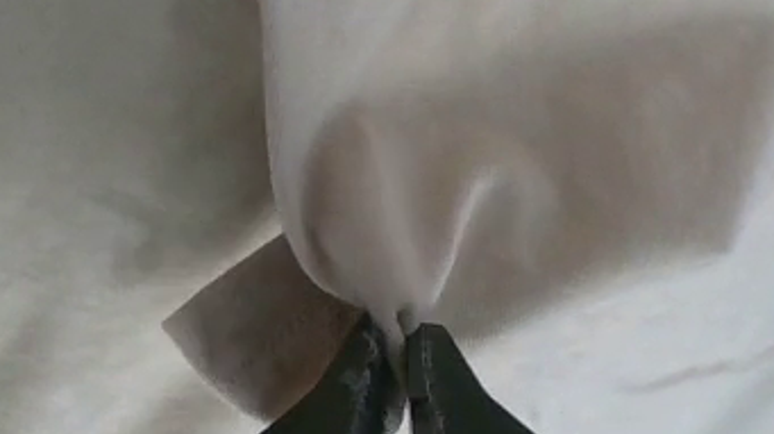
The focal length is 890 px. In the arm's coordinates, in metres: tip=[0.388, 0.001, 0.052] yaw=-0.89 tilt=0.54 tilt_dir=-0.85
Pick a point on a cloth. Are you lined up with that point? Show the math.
Cloth: at (668, 19)
Going straight down, the gripper lands at: (313, 203)
Gap right in the picture ≈ 0.077 m
Gap up in the picture ≈ 0.016 m
Picture right, in the arm's axes = (cos(yaw), sin(yaw)) = (cos(-0.89), sin(-0.89)) = (0.629, -0.777)
Picture up, in the arm's axes = (-sin(yaw), cos(yaw)) = (0.777, 0.629)
Move = gap right × picture right + gap up × picture up = 0.077 × (0.629, -0.777) + 0.016 × (0.777, 0.629) = (0.061, -0.050) m
Goal = tip + move = (0.388, 0.001) + (0.061, -0.050) = (0.449, -0.049) m
Length of the move = √(0.061² + (-0.050)²) = 0.079 m
Lined up (within 0.02 m)? 0.079 ≥ 0.02, so no
